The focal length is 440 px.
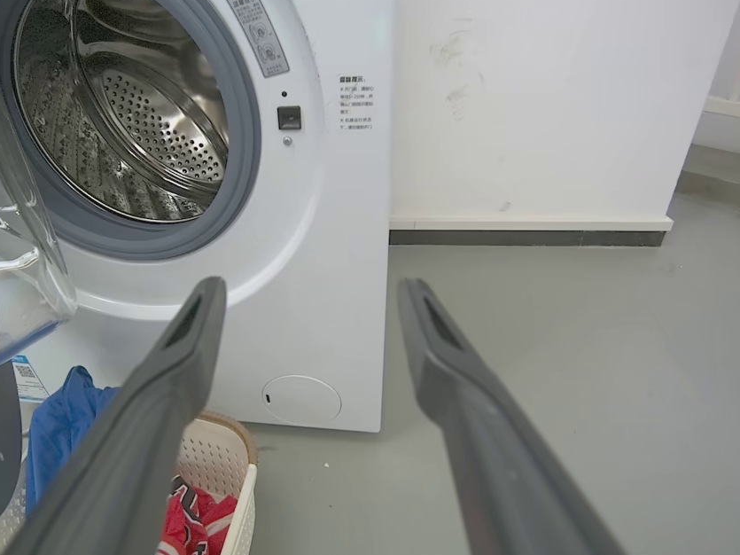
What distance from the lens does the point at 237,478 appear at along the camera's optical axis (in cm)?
55.5

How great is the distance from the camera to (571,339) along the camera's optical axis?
2.939ft

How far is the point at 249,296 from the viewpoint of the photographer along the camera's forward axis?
20.36 inches

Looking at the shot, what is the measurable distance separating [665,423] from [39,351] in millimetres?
966

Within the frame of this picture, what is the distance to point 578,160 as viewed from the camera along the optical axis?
1045mm

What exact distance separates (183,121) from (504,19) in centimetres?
65.7

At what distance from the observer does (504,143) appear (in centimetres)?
101.9

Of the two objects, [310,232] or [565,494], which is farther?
[310,232]

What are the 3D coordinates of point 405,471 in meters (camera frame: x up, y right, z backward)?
(-0.281, 0.049, -0.654)

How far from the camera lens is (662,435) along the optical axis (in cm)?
72.0

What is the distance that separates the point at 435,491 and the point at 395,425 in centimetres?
11.8

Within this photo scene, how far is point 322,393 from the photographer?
616mm

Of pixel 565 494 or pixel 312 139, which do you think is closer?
pixel 565 494

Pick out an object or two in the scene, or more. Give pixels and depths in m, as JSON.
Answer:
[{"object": "wall", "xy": [539, 85], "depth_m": 0.953}]

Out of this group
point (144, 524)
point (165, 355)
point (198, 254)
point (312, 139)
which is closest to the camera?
point (144, 524)

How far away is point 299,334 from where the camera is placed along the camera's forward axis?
0.55 meters

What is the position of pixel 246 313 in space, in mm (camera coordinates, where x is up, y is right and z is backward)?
(-45, -155, -533)

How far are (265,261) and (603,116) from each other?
852 mm
